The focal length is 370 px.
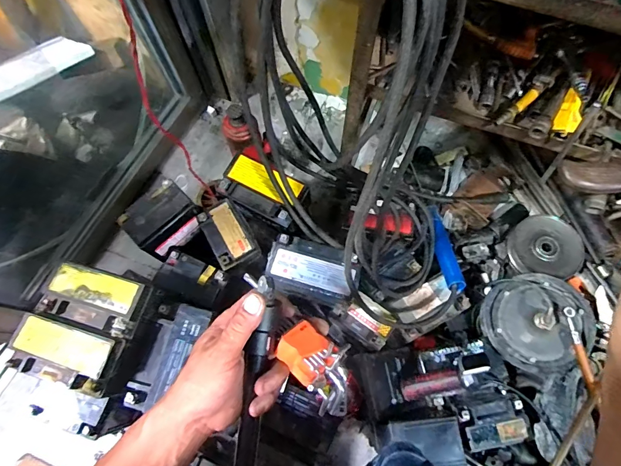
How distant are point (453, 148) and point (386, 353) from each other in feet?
1.751

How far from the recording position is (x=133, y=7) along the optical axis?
709 millimetres

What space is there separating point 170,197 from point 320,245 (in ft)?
0.848

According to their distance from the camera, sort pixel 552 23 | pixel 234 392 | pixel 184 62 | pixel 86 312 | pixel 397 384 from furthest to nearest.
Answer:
1. pixel 184 62
2. pixel 397 384
3. pixel 552 23
4. pixel 86 312
5. pixel 234 392

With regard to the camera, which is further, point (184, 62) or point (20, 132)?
point (184, 62)

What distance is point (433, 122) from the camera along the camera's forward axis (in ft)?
3.144

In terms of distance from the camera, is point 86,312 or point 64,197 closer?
point 86,312

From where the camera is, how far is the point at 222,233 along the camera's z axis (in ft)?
2.042

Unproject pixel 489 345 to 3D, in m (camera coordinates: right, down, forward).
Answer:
(0.338, 0.213, 0.705)

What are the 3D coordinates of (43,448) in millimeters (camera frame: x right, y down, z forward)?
(-526, 425, 737)

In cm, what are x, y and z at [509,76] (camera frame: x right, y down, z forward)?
(29.8, -23.5, 55.9)

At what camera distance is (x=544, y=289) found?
65.9cm

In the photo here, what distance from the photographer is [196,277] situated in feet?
2.008

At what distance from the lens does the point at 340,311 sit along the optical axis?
0.675 metres

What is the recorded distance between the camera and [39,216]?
0.823m

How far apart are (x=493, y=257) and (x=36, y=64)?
3.187 ft

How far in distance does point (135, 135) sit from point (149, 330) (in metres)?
0.561

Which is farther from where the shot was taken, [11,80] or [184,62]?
[184,62]

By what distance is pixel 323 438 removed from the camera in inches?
26.02

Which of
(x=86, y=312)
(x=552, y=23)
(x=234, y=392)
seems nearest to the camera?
(x=234, y=392)

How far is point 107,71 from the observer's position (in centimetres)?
76.9

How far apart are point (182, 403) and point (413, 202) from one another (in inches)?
23.33

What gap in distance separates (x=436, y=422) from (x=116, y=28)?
961mm
